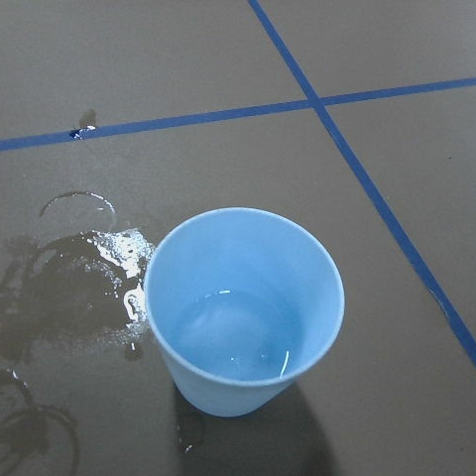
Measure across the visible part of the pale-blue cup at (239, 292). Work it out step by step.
True size ≈ 7.6 cm
Opposite edges: (200, 214), (286, 386)
Size in pixels = √((286 − 200)² + (386 − 214)²) = 192 px
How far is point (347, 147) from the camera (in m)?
0.355
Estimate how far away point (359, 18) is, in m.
0.468
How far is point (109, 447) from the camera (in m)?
0.211
